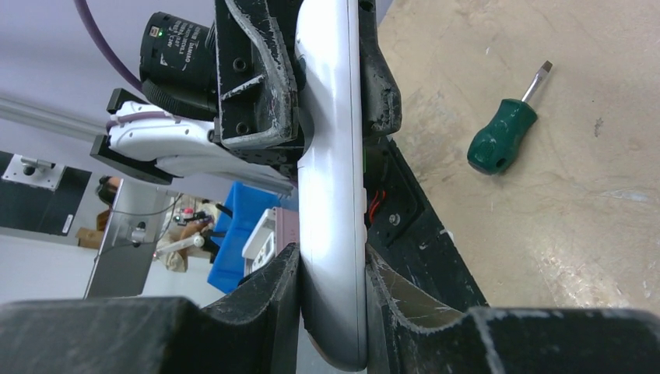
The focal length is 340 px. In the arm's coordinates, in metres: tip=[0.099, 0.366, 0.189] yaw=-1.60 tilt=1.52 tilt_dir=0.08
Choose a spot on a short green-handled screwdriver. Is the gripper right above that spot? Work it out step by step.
Short green-handled screwdriver: at (496, 142)
Spot straight below the gripper: (565, 307)
Gap right in the image: about 0.016 m, after correcting for the viewing angle (in raw pixels, the point is left of the landing spot)
Gap up in the image: about 0.119 m
Image right, in the arm's axes = (cos(yaw), sin(yaw)) = (cos(-1.60), sin(-1.60)) = (-0.029, -1.000)
Image up, in the arm's axes = (-sin(yaw), cos(yaw)) = (1.000, -0.029)
Move = gap right * image right + gap up * image up = 0.016 * (-0.029, -1.000) + 0.119 * (1.000, -0.029) = (0.119, -0.019) m
Goal = tip + move = (0.099, 0.366) + (0.119, -0.019) = (0.218, 0.347) m
Distance to move = sqrt(0.119^2 + (-0.019)^2) = 0.121 m
Lined up (within 0.02 m)? 0.121 >= 0.02, so no
